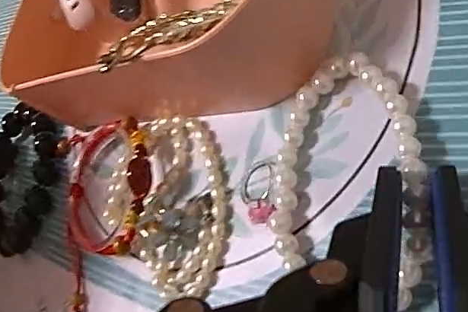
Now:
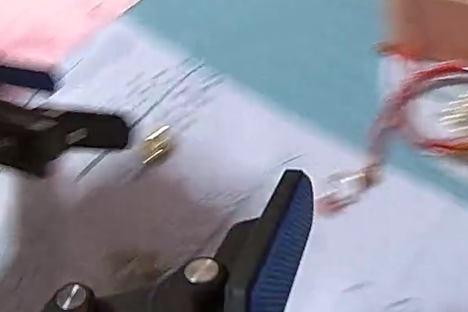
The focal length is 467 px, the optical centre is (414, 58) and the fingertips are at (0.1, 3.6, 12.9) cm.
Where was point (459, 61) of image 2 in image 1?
[103, 125]
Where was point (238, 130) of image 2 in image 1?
[12, 285]
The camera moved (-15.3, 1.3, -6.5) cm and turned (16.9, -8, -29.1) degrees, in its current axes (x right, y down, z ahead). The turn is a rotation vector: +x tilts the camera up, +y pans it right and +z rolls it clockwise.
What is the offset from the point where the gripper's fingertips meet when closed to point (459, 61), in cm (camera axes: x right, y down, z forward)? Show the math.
Match in image 1: (103, 125)
Lens distortion: too large to triangulate
Depth by eye ≈ 25.7 cm
Right of the camera = (x - centre x) * depth / focal length = (459 - 414) * 25.7 / 467 = 2.5 cm
Down from the camera = (y - centre y) * depth / focal length = (61 - 58) * 25.7 / 467 = 0.2 cm
From the fingertips = (right, down, depth) - fingertips = (2.5, 0.2, 25.7) - (0.1, 3.6, 12.9) = (2.4, -3.4, 12.8) cm
Would closing now pinch that exact spot? no
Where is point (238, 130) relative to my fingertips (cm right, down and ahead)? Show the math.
Match in image 1: (12, 285)
Lens distortion: too large to triangulate
Depth by eye ≈ 23.5 cm
Right of the camera ≈ -9.4 cm
Down from the camera ≈ 3.8 cm
From the fingertips = (right, down, depth) - fingertips = (-9.4, 3.8, 23.5) - (0.1, 3.6, 12.9) = (-9.5, 0.2, 10.6) cm
Would closing now pinch that exact spot? no
